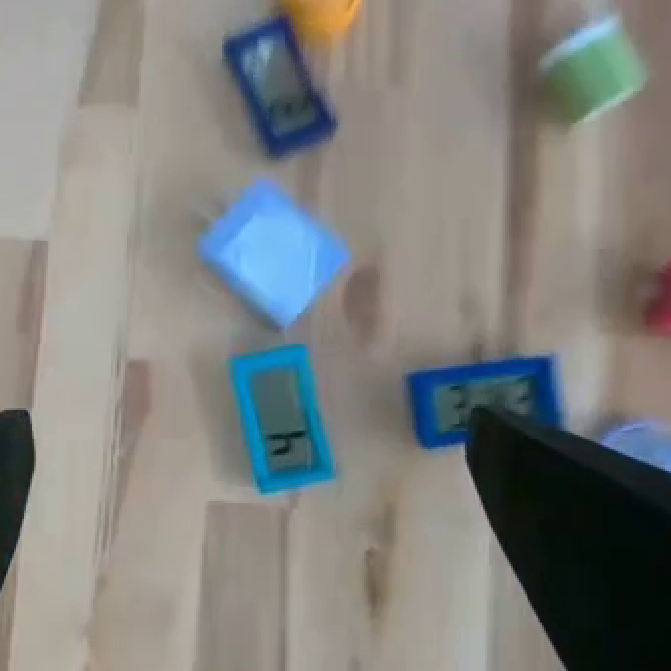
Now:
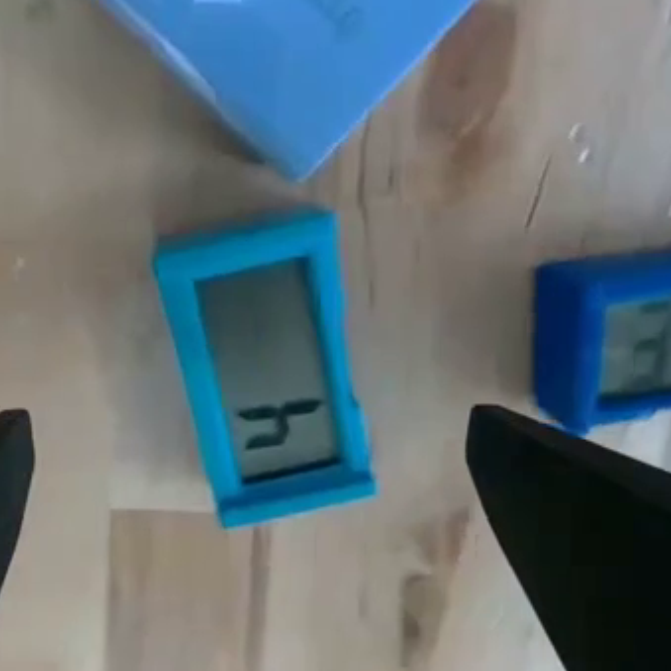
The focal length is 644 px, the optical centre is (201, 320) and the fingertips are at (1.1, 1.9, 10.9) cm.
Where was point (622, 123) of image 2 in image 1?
[432, 312]
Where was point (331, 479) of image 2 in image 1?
[312, 470]
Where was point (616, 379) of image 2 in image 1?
[447, 424]
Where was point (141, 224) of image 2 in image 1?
[226, 355]
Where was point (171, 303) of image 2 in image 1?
[236, 384]
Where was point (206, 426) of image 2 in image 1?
[252, 442]
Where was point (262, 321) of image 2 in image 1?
[276, 393]
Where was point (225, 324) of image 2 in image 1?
[260, 394]
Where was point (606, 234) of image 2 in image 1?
[436, 360]
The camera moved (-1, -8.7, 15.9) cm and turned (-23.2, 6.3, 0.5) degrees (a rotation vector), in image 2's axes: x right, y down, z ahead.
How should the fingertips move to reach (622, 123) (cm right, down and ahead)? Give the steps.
Match in image 1: (432, 312)
Lens distortion: small
Corrected for the turn = (432, 312) rotated by (23.2, -6.3, -0.5) degrees = (370, 38)
Shift in x = 370 - 622 = -252 px
Pixels from centre = 370 - 201 = 169 px
Depth = (focal length × move right - pixels from centre × move ahead) / shift = (644 × (-1) - 169 × 15.9) / (-252) = (-644 - 2687.1) / (-252) = -3331.1 / (-252) = 13.2 cm
Right of the camera = (x - centre x) × depth / focal length = (622 - 201) × 13.2 / 644 = 8.6 cm
Down from the camera = (y - centre y) × depth / focal length = (123 - 320) × 13.2 / 644 = -4.0 cm
Offset = (right, down, depth) - fingertips = (8.6, -4.0, 13.2) - (1.1, 1.9, 10.9) = (7.5, -5.9, 2.3) cm
Between the fingers? no
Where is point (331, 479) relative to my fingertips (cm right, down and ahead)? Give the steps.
Match in image 1: (312, 470)
Lens distortion: small
Corrected for the turn = (312, 470) rotated by (23.2, -6.3, -0.5) degrees = (239, 204)
Shift in y = 204 - 479 = -275 px
Pixels from centre = 204 - 320 = -116 px
Depth = (focal length × move down - pixels from centre × move ahead) / shift = (644 × (-8.7) - (-116) × 15.9) / (-275) = (-5602.8 - (-1844.4)) / (-275) = -3758.4 / (-275) = 13.7 cm
Right of the camera = (x - centre x) × depth / focal length = (331 - 201) × 13.7 / 644 = 2.8 cm
Down from the camera = (y - centre y) × depth / focal length = (479 - 320) × 13.7 / 644 = 3.4 cm
Offset = (right, down, depth) - fingertips = (2.8, 3.4, 13.7) - (1.1, 1.9, 10.9) = (1.7, 1.5, 2.8) cm
Between the fingers? no
